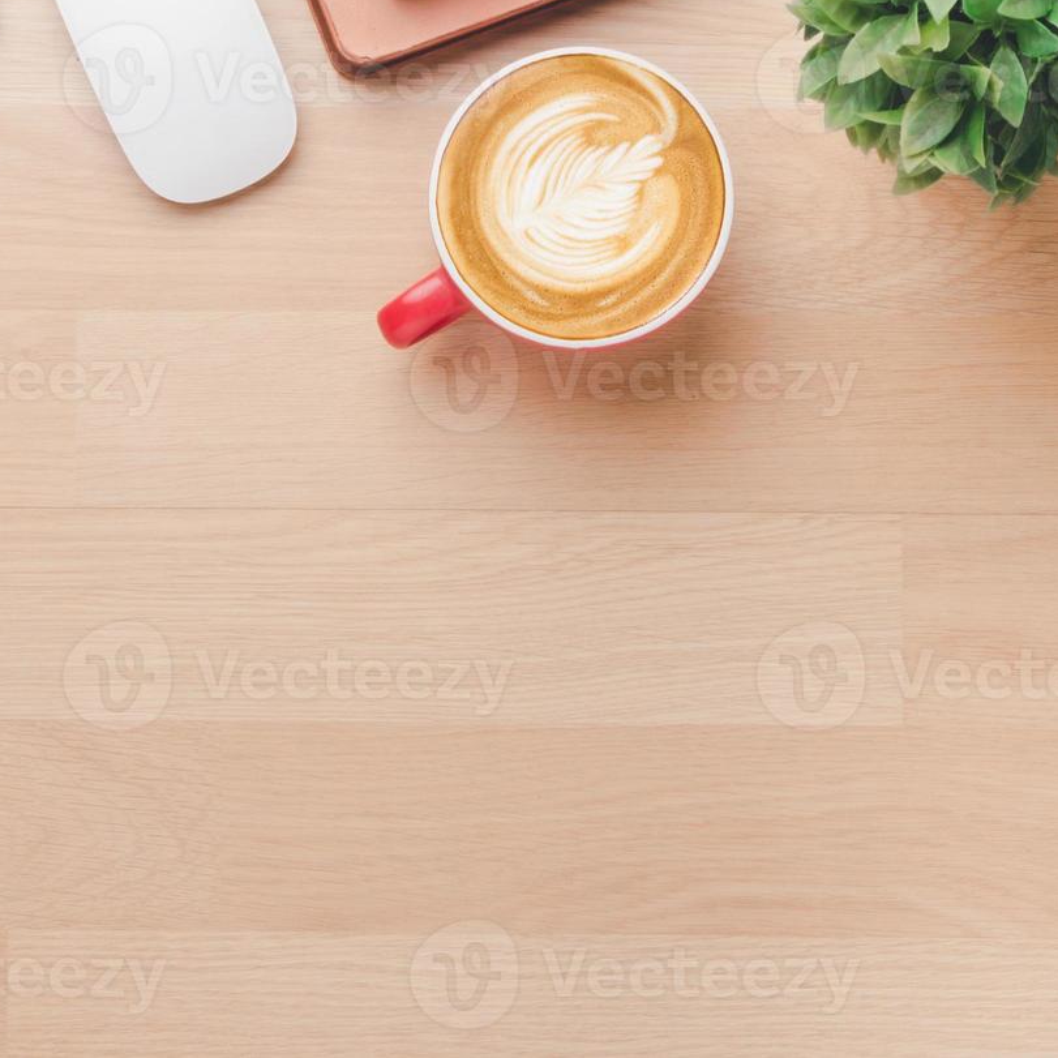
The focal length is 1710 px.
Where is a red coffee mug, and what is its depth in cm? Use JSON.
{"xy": [461, 296], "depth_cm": 50.3}
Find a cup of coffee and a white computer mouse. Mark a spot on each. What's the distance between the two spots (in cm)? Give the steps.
Cup of coffee: pixel (569, 202), depth ≈ 50.9 cm
White computer mouse: pixel (165, 28), depth ≈ 53.4 cm
Difference in the image plane ≈ 13.7 cm
Depth difference = 53.4 − 50.9 = 2.5 cm
Total distance = √(difference in the image plane² + depth difference²) = √(13.7² + 2.5²) = 13.9 cm
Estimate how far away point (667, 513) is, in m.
0.539
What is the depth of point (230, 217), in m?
0.543
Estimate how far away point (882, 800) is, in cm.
53.4
